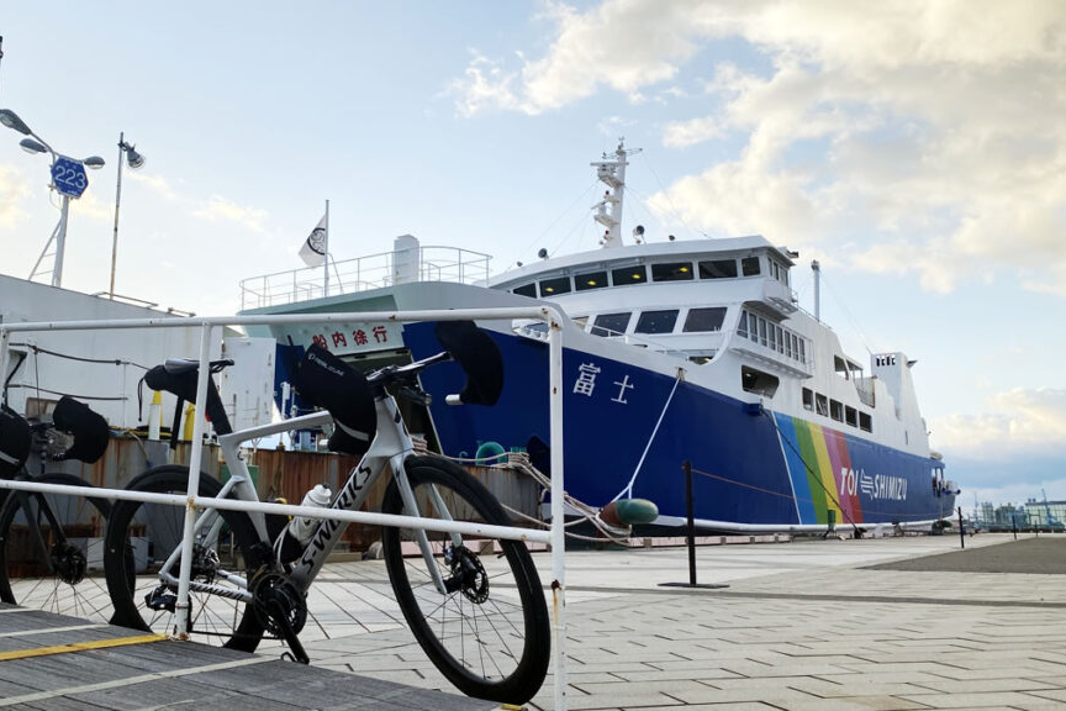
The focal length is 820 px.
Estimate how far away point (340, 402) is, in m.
2.69
